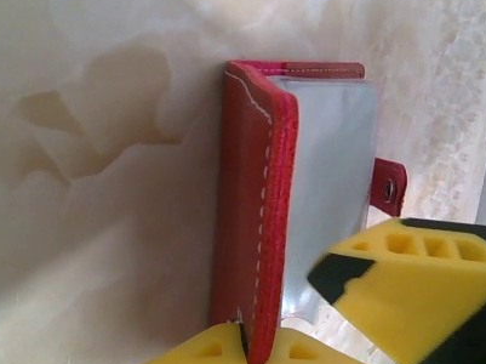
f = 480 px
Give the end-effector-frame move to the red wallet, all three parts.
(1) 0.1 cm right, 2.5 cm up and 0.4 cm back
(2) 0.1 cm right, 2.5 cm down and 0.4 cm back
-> (1) 0.1 cm right, 2.5 cm up and 0.4 cm back
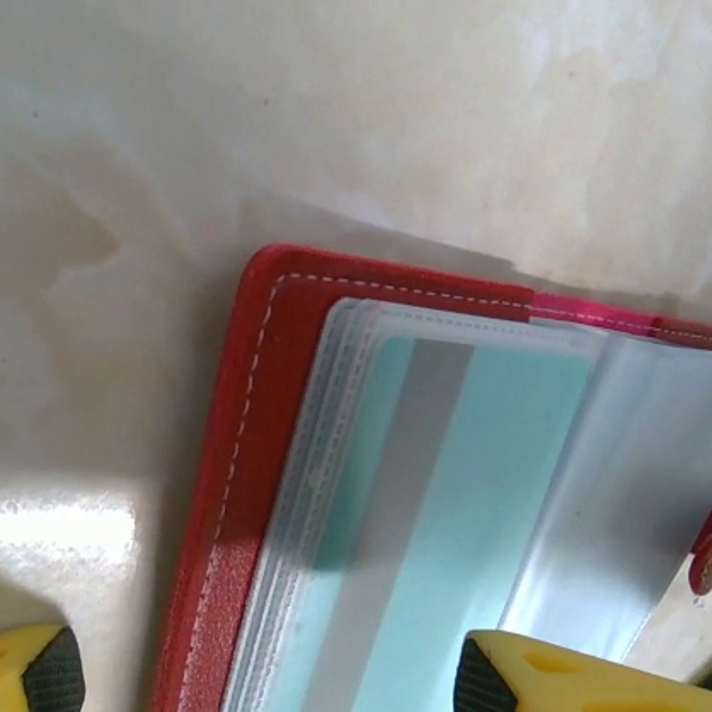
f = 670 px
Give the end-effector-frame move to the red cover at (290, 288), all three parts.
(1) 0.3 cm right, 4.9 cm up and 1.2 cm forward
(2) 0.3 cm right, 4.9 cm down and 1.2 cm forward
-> (1) 0.3 cm right, 4.9 cm up and 1.2 cm forward
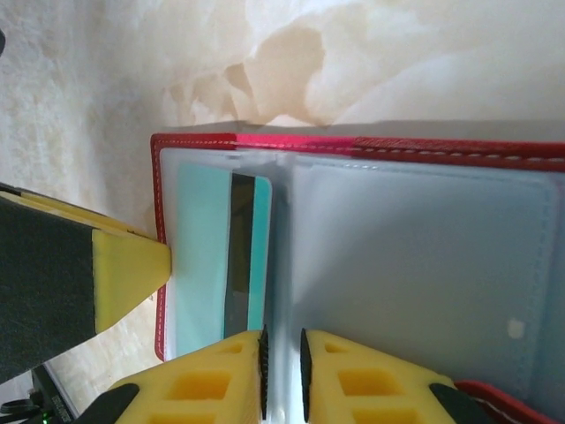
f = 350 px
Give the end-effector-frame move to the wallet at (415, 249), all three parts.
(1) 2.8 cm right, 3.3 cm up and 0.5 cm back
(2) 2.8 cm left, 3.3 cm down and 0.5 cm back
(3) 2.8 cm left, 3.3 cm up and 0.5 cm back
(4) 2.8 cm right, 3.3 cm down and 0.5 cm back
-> (1) 2.8 cm right, 3.3 cm up and 0.5 cm back
